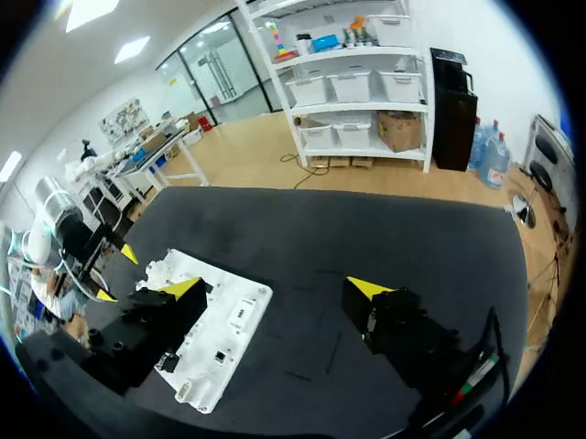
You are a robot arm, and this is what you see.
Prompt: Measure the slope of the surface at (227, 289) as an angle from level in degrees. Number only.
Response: 1

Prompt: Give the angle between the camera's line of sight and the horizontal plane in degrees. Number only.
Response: 46

